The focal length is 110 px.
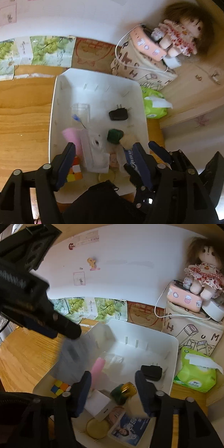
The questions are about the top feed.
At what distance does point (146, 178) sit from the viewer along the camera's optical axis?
71mm

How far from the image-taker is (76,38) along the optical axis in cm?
28.8

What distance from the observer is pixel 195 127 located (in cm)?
32.2

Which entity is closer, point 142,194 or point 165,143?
point 142,194

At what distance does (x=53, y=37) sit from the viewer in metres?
0.251

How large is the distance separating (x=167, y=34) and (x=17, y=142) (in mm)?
515

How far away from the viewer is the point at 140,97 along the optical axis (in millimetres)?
325

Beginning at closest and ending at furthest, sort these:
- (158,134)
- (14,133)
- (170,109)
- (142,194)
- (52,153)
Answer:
1. (142,194)
2. (52,153)
3. (14,133)
4. (170,109)
5. (158,134)

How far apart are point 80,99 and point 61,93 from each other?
6.3 cm

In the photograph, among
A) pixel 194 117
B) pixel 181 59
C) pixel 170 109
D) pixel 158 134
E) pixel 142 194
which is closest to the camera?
pixel 142 194

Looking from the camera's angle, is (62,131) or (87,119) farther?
(87,119)

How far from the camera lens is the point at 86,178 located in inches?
10.04

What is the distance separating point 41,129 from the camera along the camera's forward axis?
0.252 metres

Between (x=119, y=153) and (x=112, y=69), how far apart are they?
0.313 meters

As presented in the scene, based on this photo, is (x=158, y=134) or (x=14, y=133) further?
(x=158, y=134)

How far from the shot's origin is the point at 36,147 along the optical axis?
0.754 ft

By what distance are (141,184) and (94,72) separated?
27.0 centimetres

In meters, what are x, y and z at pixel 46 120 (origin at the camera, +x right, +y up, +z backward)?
(-0.179, -0.023, -0.266)

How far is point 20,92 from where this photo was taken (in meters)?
0.250

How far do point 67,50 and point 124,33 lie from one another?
205 millimetres

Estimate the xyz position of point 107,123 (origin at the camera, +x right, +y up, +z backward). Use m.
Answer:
(-0.013, -0.035, -0.343)

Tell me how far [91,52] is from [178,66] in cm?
32.3

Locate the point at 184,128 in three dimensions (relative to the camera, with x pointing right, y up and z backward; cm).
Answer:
(28.5, -6.2, -35.8)
